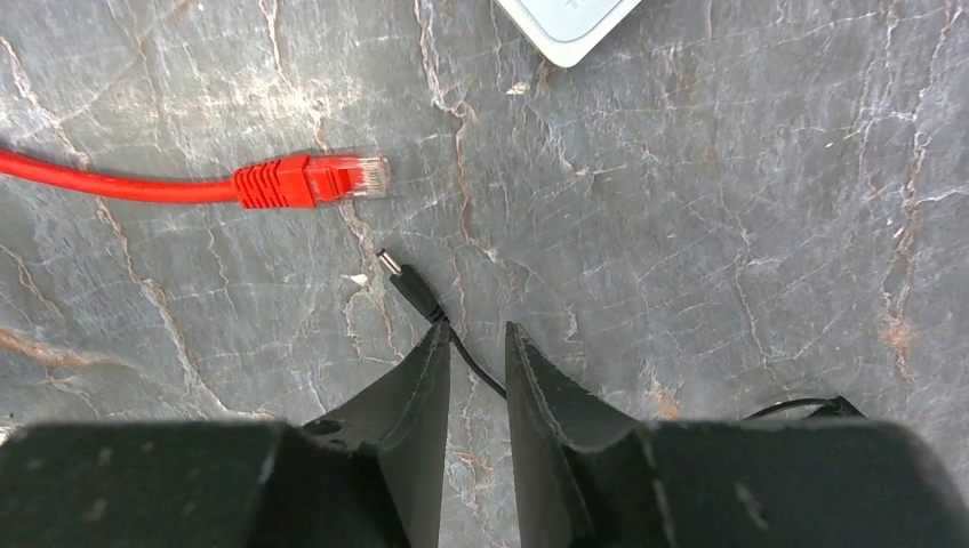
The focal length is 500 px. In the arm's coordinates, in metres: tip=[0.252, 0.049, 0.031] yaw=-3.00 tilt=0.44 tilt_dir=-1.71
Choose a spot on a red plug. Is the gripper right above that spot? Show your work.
Red plug: at (304, 179)
Going straight down, the gripper lands at: (469, 291)
Error right in the image ≈ -0.047 m
Error up in the image ≈ 0.046 m
Image right, in the arm's axes = (cos(yaw), sin(yaw)) = (cos(-3.00), sin(-3.00)) = (-0.990, -0.141)
Image up, in the arm's axes = (-sin(yaw), cos(yaw)) = (0.141, -0.990)
Move = error right × image right + error up × image up = -0.047 × (-0.990, -0.141) + 0.046 × (0.141, -0.990) = (0.053, -0.039) m
Goal = tip + move = (0.252, 0.049) + (0.053, -0.039) = (0.305, 0.010) m
Length of the move = √(0.053² + (-0.039)²) = 0.066 m
Lined up (within 0.02 m)? 0.066 ≥ 0.02, so no
